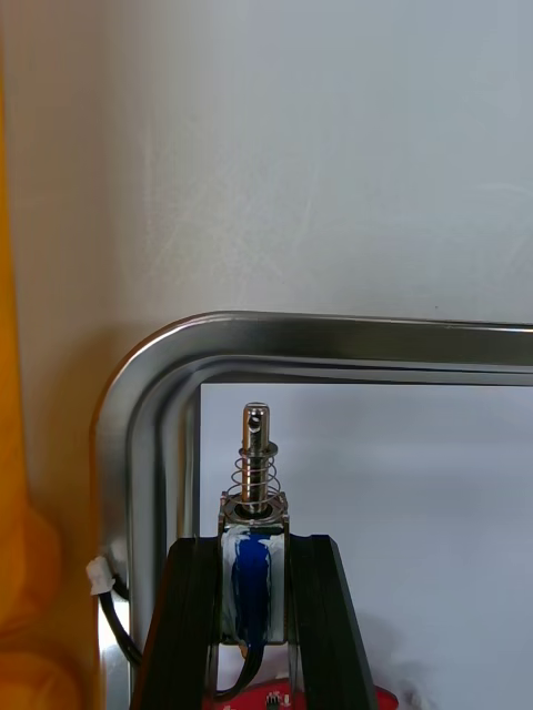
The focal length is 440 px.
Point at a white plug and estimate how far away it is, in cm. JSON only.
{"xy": [104, 584], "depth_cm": 13.5}
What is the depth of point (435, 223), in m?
0.146
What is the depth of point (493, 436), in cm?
15.8
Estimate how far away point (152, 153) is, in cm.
13.6
